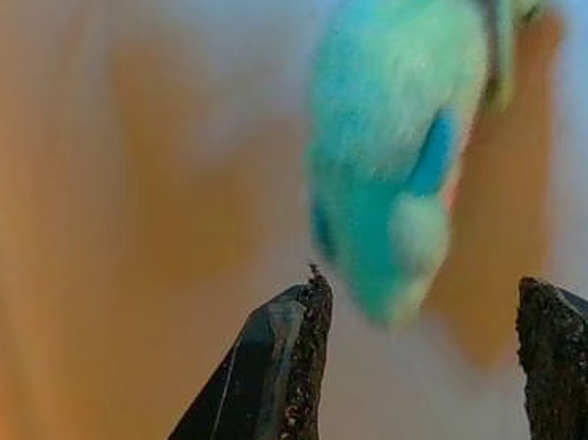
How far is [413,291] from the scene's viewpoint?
142 mm

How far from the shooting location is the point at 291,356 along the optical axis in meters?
0.09

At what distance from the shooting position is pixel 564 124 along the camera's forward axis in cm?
14.7

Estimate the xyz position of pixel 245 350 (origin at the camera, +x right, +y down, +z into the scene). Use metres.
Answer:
(-0.006, 0.017, 0.087)

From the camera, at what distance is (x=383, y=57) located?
13.2 cm

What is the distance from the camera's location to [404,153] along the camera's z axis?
0.436 ft

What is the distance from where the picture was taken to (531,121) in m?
0.15

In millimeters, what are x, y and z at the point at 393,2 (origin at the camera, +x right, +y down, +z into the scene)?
(22, -47, 137)

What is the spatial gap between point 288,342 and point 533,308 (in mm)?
41

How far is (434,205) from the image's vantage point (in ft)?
0.45

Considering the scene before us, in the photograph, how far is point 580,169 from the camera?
0.15 metres

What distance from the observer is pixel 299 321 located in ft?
0.30

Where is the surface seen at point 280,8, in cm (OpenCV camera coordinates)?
(-0.4, -7.0, 21.4)

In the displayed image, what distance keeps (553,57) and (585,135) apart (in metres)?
0.02
